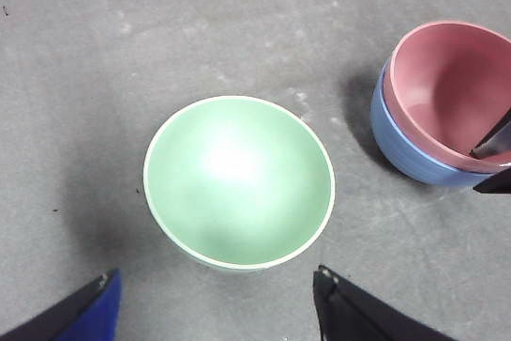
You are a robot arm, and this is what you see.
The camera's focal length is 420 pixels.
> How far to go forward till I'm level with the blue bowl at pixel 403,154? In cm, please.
25 cm
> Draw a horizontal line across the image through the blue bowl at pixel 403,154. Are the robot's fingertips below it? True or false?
true
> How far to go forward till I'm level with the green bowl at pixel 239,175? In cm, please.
28 cm
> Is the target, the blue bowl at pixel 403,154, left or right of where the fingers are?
right
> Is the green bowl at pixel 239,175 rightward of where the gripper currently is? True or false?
true
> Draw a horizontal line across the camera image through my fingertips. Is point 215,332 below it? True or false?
true
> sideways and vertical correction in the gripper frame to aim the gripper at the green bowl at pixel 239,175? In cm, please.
right: 2 cm, down: 5 cm
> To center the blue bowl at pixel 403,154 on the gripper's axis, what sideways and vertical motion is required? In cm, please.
right: 16 cm, down: 3 cm
